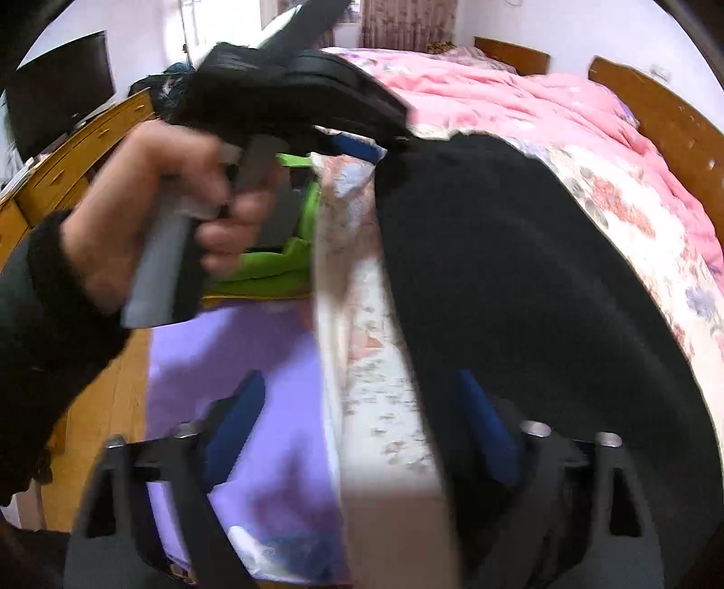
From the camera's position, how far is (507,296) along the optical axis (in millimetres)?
136

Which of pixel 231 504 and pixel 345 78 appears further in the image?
pixel 231 504

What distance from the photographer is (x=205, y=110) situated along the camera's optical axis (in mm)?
82

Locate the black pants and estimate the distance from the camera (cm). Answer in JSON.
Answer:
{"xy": [520, 272], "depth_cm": 14.2}

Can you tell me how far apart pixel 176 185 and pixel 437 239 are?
5.67 inches

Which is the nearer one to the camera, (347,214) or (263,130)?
(263,130)

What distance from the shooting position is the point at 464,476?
0.320ft

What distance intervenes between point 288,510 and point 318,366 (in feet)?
0.40

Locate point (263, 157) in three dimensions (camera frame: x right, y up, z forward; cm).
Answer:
(-5.1, 7.4, 12.4)

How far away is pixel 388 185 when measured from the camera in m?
0.19

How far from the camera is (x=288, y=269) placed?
242 mm

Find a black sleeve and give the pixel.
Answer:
(40, 326)

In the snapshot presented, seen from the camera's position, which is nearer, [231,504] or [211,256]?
[211,256]

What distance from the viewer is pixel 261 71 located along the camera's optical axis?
7.9 centimetres

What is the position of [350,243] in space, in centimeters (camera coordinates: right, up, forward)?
(-0.9, 4.4, 21.2)

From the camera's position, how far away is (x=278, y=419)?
7.87 inches

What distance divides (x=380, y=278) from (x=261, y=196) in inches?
3.28

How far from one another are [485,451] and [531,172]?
0.720ft

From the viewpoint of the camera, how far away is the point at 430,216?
0.557 ft
